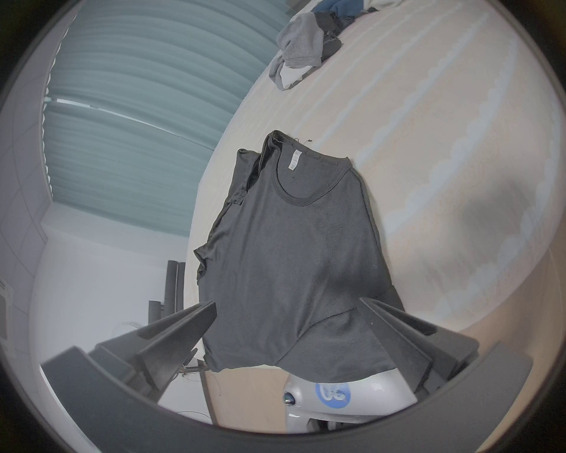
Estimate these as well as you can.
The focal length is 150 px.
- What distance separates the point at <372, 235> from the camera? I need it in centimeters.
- Seen from the camera, the point at <372, 235> lies at a depth of 11.8cm.
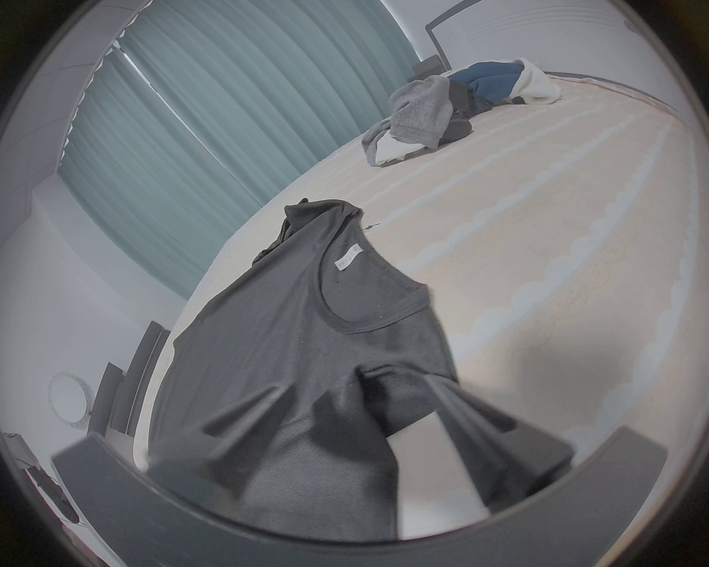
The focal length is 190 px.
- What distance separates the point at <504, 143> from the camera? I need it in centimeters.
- Seen from the camera, the point at <504, 143> lies at a depth of 17.9cm.
